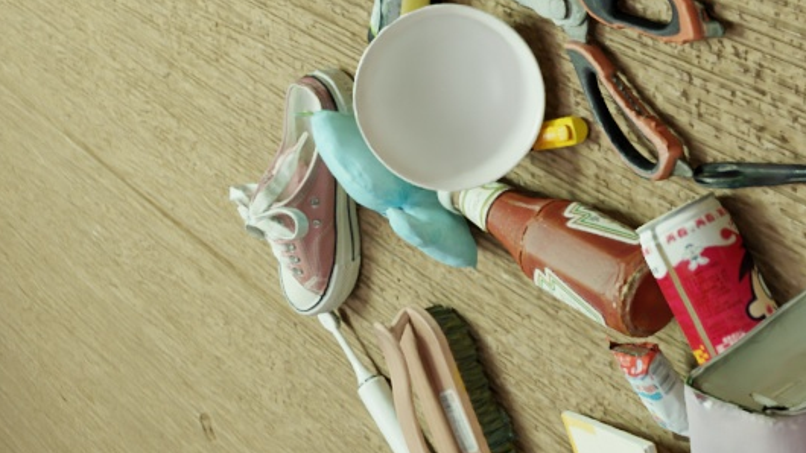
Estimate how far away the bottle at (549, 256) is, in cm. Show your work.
Edge pixels: (442, 194), (665, 326)
Physical size across the line of sight ≈ 16.5 cm
Size in pixels = √((665 − 442)² + (326 − 194)²) = 259 px
Focal length ≈ 1400 px
Depth = focal length × physical size / size in pixels = 1400 × 16.5 / 259 = 89.2 cm
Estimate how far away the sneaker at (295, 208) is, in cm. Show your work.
Edge pixels: (299, 77), (318, 315)
Physical size across the line of sight ≈ 19.1 cm
Size in pixels = √((318 − 299)² + (315 − 77)²) = 239 px
Depth = focal length × physical size / size in pixels = 1400 × 19.1 / 239 = 111.9 cm
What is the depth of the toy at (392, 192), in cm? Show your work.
Edge pixels: (309, 118), (473, 267)
Physical size across the line of sight ≈ 15.7 cm
Size in pixels = √((473 − 309)² + (267 − 118)²) = 222 px
Depth = focal length × physical size / size in pixels = 1400 × 15.7 / 222 = 99.0 cm
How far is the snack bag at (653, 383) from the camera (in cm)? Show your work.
Edge pixels: (625, 342), (687, 435)
Physical size across the line of sight ≈ 6.9 cm
Size in pixels = √((687 − 625)² + (435 − 342)²) = 112 px
Depth = focal length × physical size / size in pixels = 1400 × 6.9 / 112 = 86.2 cm
